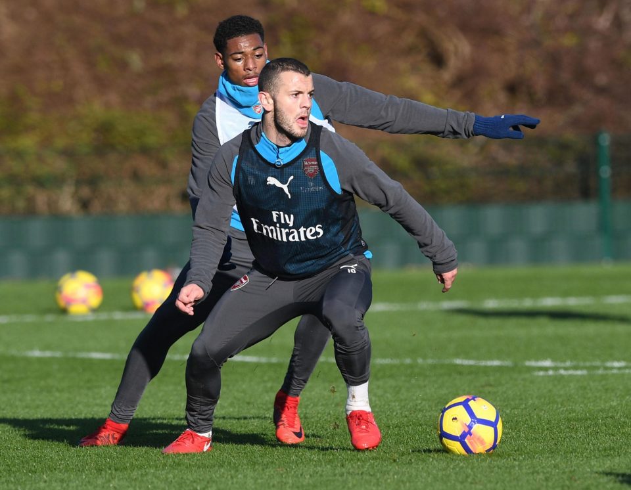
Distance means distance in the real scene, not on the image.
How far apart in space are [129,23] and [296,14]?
416 centimetres

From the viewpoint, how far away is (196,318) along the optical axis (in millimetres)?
13055

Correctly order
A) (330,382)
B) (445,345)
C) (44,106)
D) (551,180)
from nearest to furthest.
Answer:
(330,382) → (445,345) → (551,180) → (44,106)

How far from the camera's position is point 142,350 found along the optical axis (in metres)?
13.2

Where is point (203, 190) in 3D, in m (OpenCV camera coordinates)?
(-0.58, -0.28, 11.81)

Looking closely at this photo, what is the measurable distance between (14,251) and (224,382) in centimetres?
2272

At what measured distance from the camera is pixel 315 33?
56.5 m

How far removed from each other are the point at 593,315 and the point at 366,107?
46.8 feet

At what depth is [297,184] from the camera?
11484 mm

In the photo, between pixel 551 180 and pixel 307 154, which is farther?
pixel 551 180

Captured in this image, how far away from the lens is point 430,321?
2662 cm

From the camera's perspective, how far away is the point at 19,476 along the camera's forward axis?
37.3 ft

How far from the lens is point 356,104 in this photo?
12758 millimetres

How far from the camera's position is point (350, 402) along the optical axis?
39.2 feet

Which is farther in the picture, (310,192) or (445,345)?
(445,345)

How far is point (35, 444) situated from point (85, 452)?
854 millimetres

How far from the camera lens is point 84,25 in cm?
5691

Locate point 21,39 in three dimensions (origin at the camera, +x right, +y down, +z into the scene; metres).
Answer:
(-7.22, -5.06, 56.50)

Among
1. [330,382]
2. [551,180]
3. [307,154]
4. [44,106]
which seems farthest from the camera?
[44,106]

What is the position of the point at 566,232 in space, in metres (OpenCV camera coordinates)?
(4.61, -0.24, 42.34)

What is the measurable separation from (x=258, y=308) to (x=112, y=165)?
31.4 m

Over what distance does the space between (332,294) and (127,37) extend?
45.8 m

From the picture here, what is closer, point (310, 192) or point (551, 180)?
point (310, 192)
